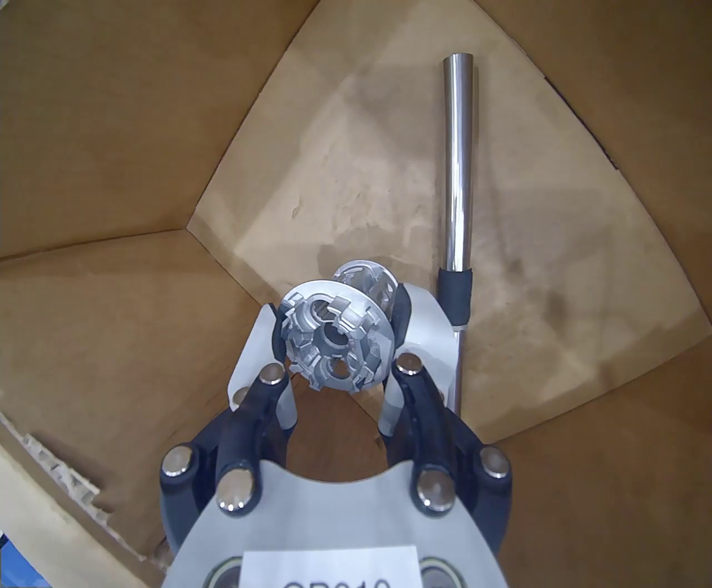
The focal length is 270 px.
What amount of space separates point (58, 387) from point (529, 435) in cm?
27.3

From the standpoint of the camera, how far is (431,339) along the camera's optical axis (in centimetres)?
9.3

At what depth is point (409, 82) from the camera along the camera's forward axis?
14.1cm

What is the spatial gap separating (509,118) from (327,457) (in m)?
0.226

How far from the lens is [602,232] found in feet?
0.455

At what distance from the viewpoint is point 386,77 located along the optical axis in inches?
5.65

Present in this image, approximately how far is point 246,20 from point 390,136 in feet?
0.295

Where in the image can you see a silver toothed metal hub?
(333, 335)

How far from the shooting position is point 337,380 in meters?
0.121

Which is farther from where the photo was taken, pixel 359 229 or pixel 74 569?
pixel 359 229

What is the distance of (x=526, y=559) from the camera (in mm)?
133

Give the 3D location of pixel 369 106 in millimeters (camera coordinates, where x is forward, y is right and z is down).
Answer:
(151, 14, -110)

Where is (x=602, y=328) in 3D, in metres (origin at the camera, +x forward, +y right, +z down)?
(0.156, 0.158, 0.019)

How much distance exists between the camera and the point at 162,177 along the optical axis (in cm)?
15.7

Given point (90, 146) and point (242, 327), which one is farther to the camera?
point (242, 327)

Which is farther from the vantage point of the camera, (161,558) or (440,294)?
(440,294)

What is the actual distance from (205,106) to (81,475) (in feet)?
0.586

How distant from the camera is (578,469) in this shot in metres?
0.146

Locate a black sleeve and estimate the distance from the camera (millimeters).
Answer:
(455,298), 159 millimeters
